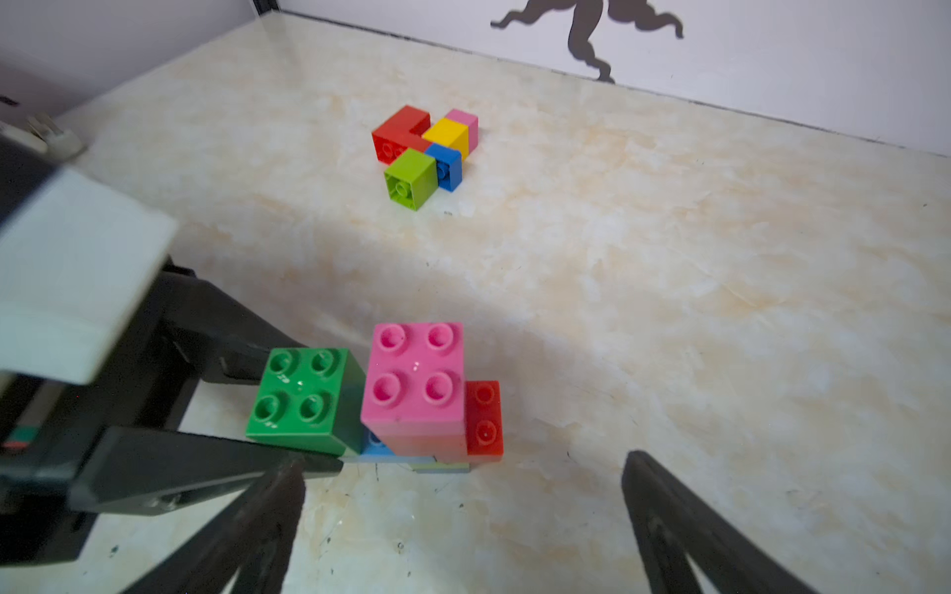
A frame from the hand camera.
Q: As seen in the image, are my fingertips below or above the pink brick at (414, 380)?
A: below
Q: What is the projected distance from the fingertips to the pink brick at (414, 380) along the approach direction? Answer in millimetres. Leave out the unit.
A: 22
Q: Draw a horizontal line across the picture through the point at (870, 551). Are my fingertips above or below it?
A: above
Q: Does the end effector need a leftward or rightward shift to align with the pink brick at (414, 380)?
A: left
